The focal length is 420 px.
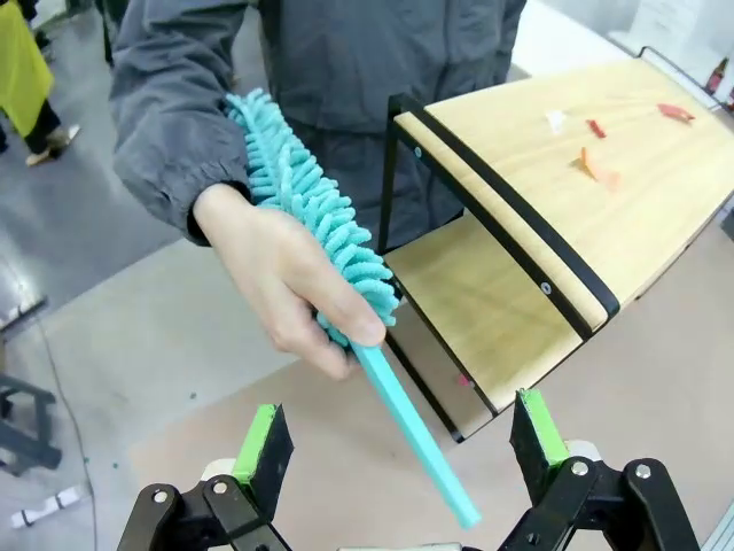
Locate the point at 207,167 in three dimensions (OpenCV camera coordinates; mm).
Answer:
(-109, -77, 254)

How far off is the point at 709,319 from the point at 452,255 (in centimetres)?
57.2

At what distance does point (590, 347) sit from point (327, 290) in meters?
0.51

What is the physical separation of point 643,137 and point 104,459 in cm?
175.3

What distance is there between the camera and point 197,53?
1.028ft

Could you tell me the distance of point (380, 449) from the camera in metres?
0.49

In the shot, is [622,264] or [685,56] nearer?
[622,264]

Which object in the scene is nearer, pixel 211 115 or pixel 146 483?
pixel 211 115

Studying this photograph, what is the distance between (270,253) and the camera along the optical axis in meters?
0.23

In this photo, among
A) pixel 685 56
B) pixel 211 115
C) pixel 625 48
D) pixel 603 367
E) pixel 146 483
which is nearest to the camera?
pixel 211 115

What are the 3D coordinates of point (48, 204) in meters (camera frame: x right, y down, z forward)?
(-1.815, -0.439, 1.811)

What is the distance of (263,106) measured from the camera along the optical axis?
12.76 inches

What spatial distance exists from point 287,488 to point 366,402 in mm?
150

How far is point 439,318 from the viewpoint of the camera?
1.336 ft

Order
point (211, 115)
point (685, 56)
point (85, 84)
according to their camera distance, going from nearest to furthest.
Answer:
point (211, 115) < point (685, 56) < point (85, 84)

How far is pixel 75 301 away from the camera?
158.2cm

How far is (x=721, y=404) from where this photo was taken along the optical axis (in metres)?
0.51

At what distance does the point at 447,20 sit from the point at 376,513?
23.61 inches

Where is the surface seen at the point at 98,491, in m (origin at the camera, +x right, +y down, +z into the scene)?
(-1.017, 0.776, 1.170)

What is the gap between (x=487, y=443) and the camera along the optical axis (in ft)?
1.63

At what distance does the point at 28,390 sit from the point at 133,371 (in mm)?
497

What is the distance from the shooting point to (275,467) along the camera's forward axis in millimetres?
119

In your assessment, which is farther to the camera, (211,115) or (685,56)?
(685,56)
